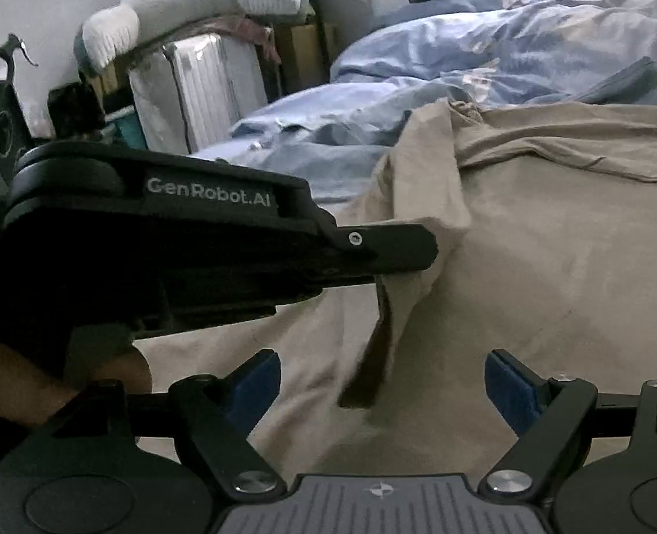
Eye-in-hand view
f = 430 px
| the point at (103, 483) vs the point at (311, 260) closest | point at (103, 483) |
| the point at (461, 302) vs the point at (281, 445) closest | point at (281, 445) |
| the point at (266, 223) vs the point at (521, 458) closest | point at (521, 458) |
